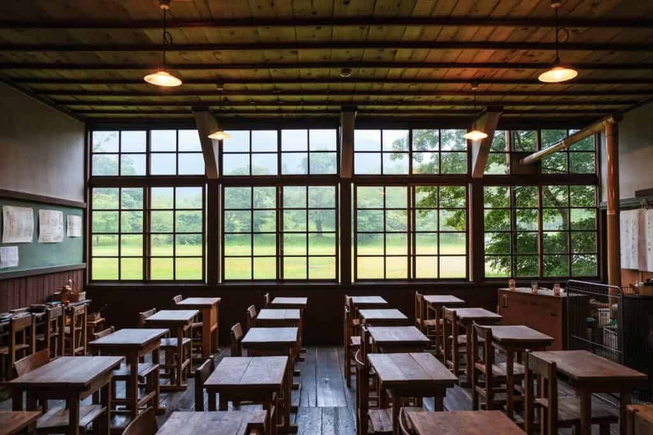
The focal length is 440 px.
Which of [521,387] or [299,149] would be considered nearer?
[521,387]

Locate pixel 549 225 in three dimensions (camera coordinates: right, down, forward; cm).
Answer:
(436, 16, 851)

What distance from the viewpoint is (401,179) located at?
8422 millimetres

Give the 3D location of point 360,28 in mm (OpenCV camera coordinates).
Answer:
(382, -2120, 4879)

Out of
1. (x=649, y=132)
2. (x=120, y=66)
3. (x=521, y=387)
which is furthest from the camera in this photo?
(x=649, y=132)

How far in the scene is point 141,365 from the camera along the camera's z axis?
483 cm

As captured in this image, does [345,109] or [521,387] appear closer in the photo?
[521,387]

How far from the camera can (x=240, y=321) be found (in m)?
7.98

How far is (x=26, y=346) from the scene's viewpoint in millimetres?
5438

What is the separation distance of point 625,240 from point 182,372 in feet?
24.8

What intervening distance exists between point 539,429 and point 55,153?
7954mm

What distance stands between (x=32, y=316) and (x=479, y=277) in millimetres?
7135

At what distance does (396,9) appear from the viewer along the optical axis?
14.7 feet

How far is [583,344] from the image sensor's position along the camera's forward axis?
554cm

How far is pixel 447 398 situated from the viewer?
5098 millimetres

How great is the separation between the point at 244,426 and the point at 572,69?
14.6ft

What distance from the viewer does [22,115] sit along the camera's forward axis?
21.6 ft

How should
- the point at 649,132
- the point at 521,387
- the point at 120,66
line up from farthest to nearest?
the point at 649,132
the point at 120,66
the point at 521,387

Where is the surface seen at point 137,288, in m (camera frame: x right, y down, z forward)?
(-3.53, 1.33, 8.12)

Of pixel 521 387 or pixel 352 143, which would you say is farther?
pixel 352 143

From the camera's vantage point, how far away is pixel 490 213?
8516mm

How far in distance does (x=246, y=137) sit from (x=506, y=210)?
207 inches

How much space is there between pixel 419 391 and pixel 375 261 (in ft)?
17.5
